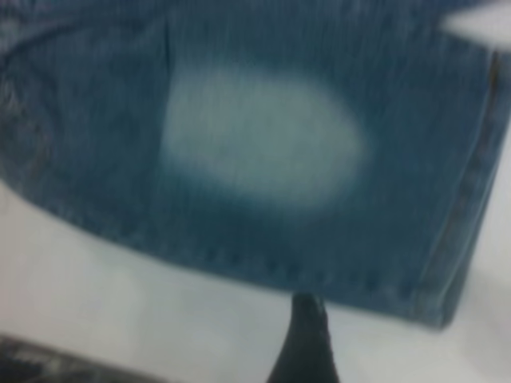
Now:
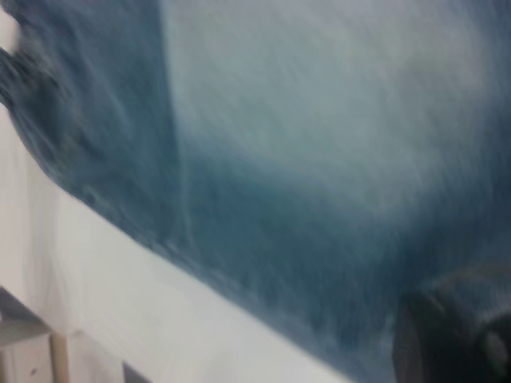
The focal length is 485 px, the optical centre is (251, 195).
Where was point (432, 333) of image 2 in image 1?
on the gripper
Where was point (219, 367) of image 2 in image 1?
[168, 334]
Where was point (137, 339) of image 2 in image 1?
[80, 332]
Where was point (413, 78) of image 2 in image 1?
[329, 140]
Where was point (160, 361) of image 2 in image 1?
[105, 346]
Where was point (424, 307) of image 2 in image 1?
on the gripper
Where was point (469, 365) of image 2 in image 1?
on the gripper
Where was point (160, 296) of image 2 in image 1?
[116, 289]
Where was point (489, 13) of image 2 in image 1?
[364, 116]
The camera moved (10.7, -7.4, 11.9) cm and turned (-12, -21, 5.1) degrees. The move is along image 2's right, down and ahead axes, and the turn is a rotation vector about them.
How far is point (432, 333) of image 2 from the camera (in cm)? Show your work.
Match in image 1: it moves with the camera, so can't triangulate
Depth ≈ 10.1 cm
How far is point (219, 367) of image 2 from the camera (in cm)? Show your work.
Match in image 1: (168, 334)
Lens distortion: small
With the camera's turn undone = (168, 334) rotated by (12, 21, -5.1) degrees = (356, 227)
Parallax in y = 227 − 367 = -140 px
Pixels from centre = 227 − 195 = 32 px
Depth = (focal length × move down − pixels from centre × move ahead) ÷ parallax = (485 × (-7.4) − 32 × 11.9) ÷ (-140) = (-3589 − 380.8) ÷ (-140) = -3969.8 ÷ (-140) = 28.4 cm
